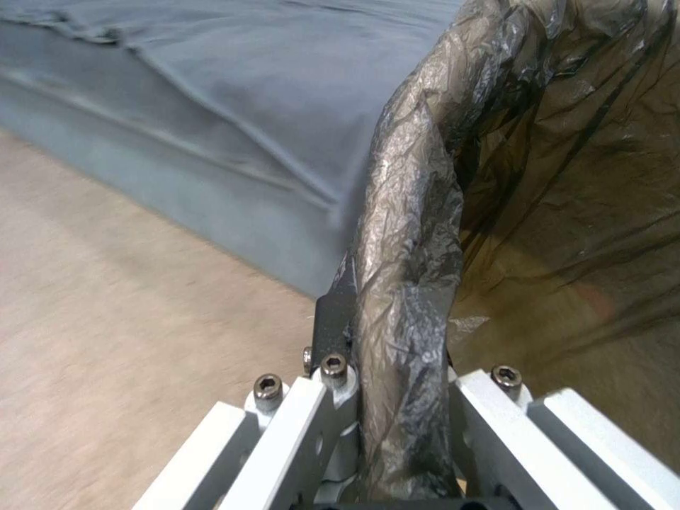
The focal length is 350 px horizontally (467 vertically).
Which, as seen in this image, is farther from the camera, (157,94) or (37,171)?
(37,171)

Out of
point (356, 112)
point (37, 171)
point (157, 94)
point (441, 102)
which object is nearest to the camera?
point (441, 102)

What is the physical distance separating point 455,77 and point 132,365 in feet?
1.784

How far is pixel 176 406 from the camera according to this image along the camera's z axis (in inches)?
18.88

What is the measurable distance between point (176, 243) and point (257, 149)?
32.6 cm

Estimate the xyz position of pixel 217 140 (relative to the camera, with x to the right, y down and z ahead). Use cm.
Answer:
(-17.8, -13.3, 51.0)

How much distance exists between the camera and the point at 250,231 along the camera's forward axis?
61.9cm

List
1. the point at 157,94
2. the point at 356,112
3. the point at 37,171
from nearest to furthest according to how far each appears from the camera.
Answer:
1. the point at 356,112
2. the point at 157,94
3. the point at 37,171

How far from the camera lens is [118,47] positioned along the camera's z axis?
54.2 centimetres

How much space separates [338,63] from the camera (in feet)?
1.575

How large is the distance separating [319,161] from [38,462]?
16.87 inches

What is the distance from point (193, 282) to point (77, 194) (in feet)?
1.284

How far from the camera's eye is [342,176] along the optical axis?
41.6cm

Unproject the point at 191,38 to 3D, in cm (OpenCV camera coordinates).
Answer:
(-23.4, -26.6, 55.1)

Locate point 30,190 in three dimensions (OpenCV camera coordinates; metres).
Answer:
(-0.711, -0.124, 0.797)

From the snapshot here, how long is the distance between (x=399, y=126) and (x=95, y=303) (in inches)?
24.85

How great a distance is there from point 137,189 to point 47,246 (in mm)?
179

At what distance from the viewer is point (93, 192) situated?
801 mm

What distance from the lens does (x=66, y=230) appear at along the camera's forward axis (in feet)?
2.302

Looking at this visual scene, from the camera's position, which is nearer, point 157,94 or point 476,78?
point 476,78

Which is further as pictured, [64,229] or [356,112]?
[64,229]

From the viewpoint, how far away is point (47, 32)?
63.4 cm

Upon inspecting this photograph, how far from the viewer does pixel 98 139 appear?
2.393ft
